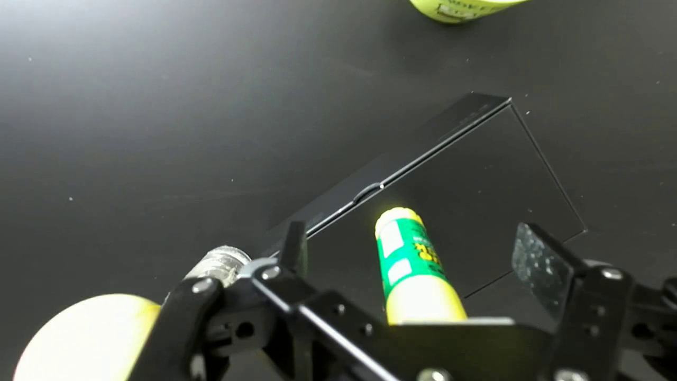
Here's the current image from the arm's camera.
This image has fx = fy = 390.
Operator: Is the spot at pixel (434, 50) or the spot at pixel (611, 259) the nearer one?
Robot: spot at pixel (434, 50)
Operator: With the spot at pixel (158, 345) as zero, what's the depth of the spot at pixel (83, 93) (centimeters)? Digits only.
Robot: 21.7
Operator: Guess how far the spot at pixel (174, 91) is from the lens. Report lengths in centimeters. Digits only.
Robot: 29.9
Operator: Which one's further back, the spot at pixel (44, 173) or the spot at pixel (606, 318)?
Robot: spot at pixel (44, 173)
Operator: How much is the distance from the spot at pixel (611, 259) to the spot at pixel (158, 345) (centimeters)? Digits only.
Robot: 36.3
